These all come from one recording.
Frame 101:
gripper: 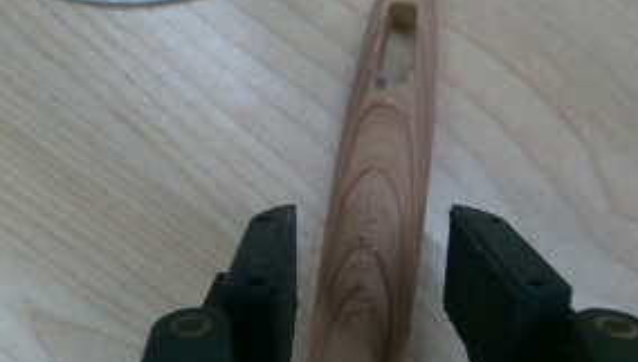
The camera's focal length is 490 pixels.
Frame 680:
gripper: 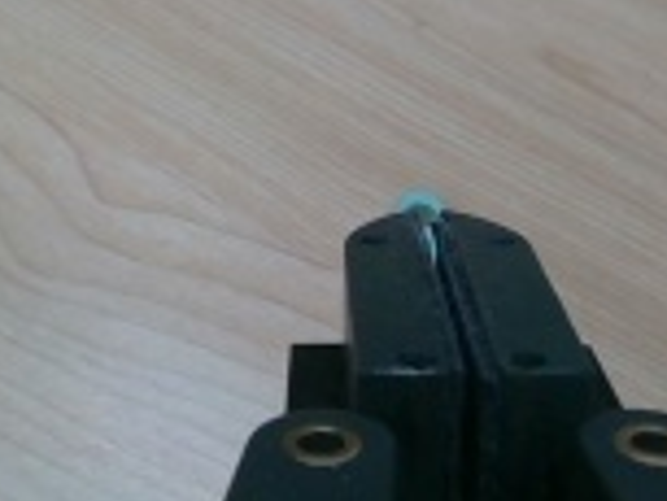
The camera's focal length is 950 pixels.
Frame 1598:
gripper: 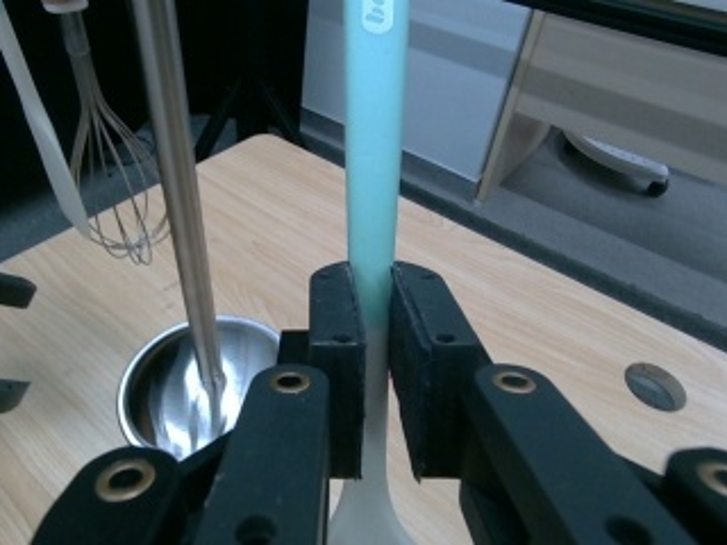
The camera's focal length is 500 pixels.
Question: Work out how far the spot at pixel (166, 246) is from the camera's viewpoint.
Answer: The spot at pixel (166, 246) appears at a camera distance of 50.5 cm.

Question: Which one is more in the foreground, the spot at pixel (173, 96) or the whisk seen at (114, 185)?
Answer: Comparing the spot at pixel (173, 96) with the whisk seen at (114, 185), the nearer to the camera is the spot at pixel (173, 96).

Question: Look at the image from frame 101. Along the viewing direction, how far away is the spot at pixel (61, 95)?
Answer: The distance between the camera and the spot at pixel (61, 95) comes out to 13.9 cm.

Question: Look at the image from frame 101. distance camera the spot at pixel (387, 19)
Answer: The spot at pixel (387, 19) appears at a camera distance of 13.1 cm.

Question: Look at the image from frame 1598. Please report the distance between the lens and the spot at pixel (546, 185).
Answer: From where the picture was taken, the spot at pixel (546, 185) is about 174.6 cm away.

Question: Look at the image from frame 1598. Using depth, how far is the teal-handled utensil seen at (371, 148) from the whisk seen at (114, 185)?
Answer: The segment joining the teal-handled utensil seen at (371, 148) and the whisk seen at (114, 185) has a length of 173.5 cm.

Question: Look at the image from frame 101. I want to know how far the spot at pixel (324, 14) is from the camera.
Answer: The distance between the lens and the spot at pixel (324, 14) is 14.0 cm.

